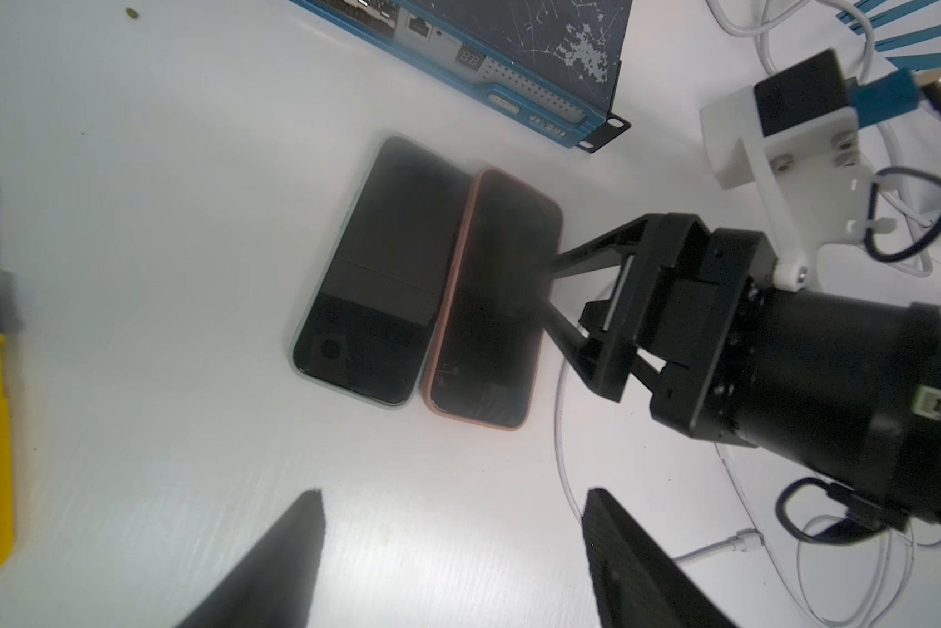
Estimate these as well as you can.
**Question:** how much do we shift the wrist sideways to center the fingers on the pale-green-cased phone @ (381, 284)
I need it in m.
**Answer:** left: 0.041

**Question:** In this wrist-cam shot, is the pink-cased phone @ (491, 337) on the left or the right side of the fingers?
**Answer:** right

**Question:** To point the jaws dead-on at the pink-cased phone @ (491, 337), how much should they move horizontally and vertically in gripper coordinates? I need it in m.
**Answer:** right: 0.025, then down: 0.043

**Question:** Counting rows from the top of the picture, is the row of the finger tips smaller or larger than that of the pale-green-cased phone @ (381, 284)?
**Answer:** larger

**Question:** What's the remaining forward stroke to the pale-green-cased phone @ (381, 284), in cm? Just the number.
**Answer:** 13.5

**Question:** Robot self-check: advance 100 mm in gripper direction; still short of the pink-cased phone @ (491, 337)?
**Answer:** yes

